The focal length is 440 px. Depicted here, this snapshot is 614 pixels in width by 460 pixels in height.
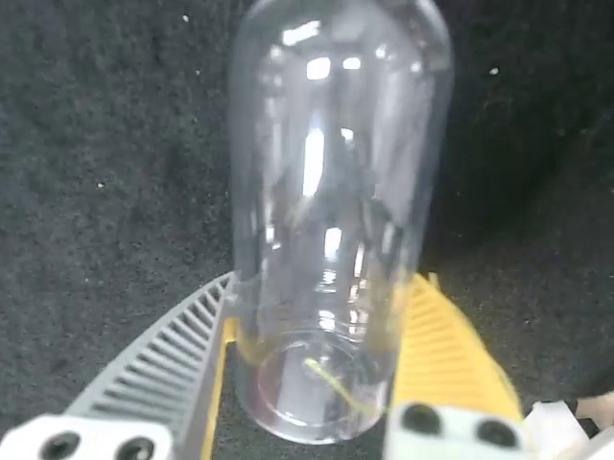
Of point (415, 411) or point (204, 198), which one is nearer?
point (415, 411)

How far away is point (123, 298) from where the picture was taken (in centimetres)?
13.2

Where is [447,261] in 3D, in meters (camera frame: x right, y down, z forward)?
(0.043, 0.011, 0.126)

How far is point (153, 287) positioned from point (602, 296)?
0.134 m

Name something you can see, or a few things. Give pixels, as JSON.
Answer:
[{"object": "bottle", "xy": [336, 164]}]

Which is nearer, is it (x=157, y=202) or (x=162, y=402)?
(x=162, y=402)

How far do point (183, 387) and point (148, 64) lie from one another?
2.90 inches

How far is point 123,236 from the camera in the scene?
0.123 meters

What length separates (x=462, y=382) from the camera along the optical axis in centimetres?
8.8

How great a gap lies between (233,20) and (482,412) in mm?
96

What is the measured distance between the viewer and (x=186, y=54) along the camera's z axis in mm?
103

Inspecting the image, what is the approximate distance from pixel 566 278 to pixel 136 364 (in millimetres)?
119

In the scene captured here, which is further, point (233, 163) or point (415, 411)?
point (233, 163)

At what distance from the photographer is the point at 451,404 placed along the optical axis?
84 millimetres

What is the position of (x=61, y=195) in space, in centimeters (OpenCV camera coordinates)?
(-6.3, -0.8, 11.8)

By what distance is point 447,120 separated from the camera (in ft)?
0.351

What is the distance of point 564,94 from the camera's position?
10.6 cm

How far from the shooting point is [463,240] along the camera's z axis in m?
0.123
